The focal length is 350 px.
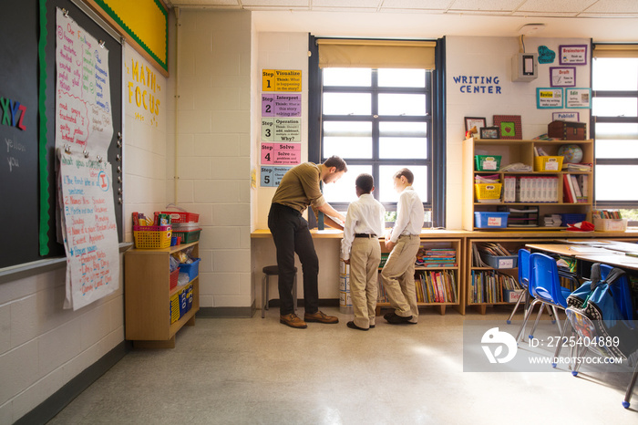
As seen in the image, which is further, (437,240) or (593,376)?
(437,240)

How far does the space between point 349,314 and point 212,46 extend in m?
3.10

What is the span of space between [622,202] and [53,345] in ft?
18.7

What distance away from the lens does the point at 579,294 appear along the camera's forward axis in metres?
2.26

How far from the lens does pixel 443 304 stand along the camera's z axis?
366 centimetres

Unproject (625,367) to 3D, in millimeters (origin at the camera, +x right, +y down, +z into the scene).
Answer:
(2152, 1090, 2438)

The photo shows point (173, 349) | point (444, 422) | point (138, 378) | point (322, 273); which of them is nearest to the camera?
point (444, 422)

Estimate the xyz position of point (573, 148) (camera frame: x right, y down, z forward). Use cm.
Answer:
(289, -73, 395)

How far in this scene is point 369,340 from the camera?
292cm

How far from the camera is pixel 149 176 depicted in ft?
10.1

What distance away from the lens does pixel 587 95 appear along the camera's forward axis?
4172 mm

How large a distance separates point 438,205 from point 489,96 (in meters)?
1.43

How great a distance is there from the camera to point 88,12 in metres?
2.19

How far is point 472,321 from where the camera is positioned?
11.3 ft

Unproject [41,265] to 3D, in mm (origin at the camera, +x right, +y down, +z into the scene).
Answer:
(-1389, 267, 1739)

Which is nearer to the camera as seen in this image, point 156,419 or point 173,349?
point 156,419

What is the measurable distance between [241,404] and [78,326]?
1.10 metres

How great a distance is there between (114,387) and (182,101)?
8.46 ft

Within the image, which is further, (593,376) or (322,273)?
(322,273)

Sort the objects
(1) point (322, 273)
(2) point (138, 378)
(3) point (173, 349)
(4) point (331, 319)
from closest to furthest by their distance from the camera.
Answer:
(2) point (138, 378) → (3) point (173, 349) → (4) point (331, 319) → (1) point (322, 273)

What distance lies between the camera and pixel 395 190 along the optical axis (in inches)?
151

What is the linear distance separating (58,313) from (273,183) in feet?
7.99

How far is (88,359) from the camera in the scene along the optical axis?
2188mm
